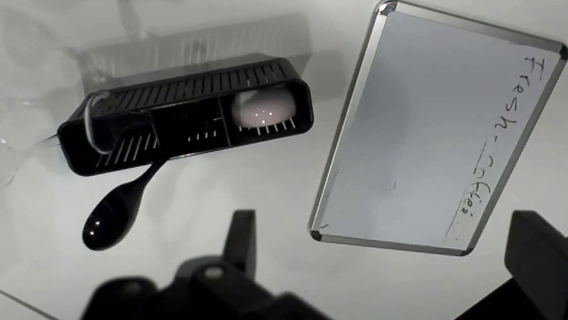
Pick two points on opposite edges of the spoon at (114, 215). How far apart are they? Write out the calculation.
Real span ≈ 11.2 cm
Endpoints: (90, 248), (154, 162)
Apparent span = √((154 - 90)² + (248 - 162)²) = 107 px
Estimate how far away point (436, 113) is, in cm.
66.2
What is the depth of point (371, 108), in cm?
64.2
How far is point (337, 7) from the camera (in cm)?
57.0
